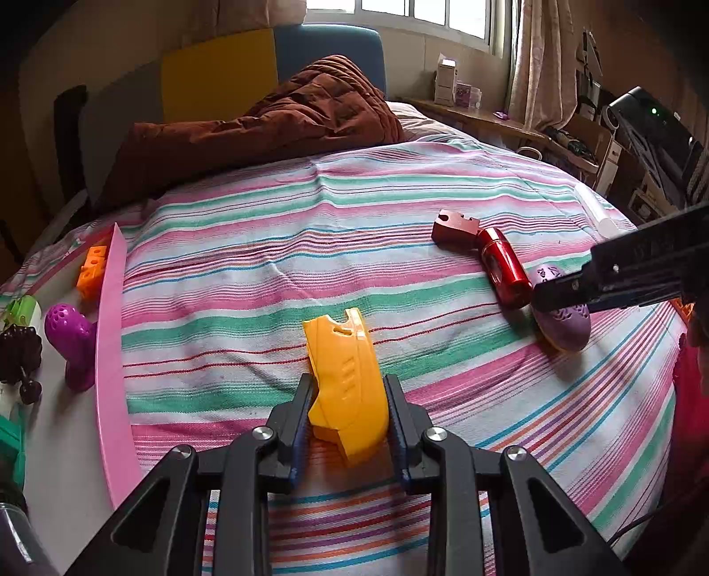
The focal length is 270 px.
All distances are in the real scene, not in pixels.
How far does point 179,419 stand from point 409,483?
10.7 centimetres

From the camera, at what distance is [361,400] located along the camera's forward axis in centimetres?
9.6

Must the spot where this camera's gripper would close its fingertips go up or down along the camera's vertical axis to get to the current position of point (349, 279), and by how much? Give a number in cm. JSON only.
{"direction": "up", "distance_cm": 5.4}

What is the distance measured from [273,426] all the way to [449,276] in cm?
14.9

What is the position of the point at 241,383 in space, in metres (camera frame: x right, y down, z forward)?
(-0.052, 0.036, 0.121)

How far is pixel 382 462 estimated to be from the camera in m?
0.10

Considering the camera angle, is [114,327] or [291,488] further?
[114,327]

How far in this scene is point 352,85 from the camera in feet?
1.23

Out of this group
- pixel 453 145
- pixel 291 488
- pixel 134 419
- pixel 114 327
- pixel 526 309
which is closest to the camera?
pixel 291 488

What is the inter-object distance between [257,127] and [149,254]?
215mm

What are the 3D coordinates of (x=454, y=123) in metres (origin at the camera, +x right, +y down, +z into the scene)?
(0.360, -0.633, 0.719)

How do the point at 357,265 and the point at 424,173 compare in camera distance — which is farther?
the point at 424,173

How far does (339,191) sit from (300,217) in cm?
6.3

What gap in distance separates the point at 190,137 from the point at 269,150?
11.0 centimetres

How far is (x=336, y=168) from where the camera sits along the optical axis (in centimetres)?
28.8

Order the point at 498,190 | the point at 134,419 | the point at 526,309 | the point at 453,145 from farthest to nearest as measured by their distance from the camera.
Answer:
1. the point at 453,145
2. the point at 498,190
3. the point at 526,309
4. the point at 134,419

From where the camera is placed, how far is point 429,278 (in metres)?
0.18

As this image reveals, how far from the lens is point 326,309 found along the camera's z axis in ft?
0.51

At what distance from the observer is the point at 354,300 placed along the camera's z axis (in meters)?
0.16

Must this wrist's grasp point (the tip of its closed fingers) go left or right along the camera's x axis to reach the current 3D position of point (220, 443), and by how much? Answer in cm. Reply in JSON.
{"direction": "left", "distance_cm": 5.6}

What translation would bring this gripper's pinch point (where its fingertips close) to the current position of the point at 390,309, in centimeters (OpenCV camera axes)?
(2.5, -3.5, 2.8)

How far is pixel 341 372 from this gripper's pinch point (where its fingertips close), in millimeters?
29

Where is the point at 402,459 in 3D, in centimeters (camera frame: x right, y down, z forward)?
(1.6, 4.4, 7.0)

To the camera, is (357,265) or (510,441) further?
(357,265)

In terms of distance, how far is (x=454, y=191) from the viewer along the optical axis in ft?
0.91

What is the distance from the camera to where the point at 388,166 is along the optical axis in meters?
0.31

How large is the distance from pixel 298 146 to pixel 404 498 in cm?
38.7
